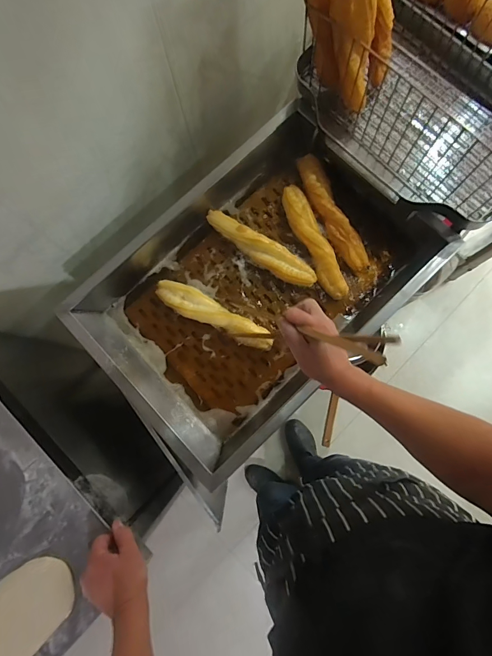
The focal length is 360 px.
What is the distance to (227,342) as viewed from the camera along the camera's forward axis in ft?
2.582

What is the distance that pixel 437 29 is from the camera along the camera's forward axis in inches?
27.75

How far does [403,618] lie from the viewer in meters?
0.281

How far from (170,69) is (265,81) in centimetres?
31.4

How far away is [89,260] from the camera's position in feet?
2.963

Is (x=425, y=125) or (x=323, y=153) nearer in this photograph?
(x=425, y=125)

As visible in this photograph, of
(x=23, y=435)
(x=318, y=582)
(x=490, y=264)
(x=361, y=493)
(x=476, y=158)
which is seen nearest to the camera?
(x=318, y=582)

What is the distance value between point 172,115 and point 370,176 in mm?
436

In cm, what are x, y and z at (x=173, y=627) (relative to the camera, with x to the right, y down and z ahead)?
(-25.5, 105.2, 125.0)

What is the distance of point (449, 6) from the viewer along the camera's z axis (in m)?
0.751

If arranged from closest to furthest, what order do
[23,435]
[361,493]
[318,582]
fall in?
1. [318,582]
2. [361,493]
3. [23,435]

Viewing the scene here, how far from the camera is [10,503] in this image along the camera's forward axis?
566 millimetres

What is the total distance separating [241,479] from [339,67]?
1.426 m

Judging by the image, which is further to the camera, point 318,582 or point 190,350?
point 190,350

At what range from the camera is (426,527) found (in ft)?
1.296

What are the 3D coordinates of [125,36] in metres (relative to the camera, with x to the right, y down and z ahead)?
(-0.195, -0.470, 0.573)

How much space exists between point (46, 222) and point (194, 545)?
1.266 m

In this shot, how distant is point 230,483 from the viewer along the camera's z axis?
4.884 ft

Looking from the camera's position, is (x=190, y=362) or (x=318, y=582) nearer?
(x=318, y=582)

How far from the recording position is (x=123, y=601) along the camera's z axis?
0.472 m

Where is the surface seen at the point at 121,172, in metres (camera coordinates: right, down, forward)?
(-0.271, -0.336, 0.771)

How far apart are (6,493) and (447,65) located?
1.147 m

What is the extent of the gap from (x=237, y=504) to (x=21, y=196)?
132.3 centimetres
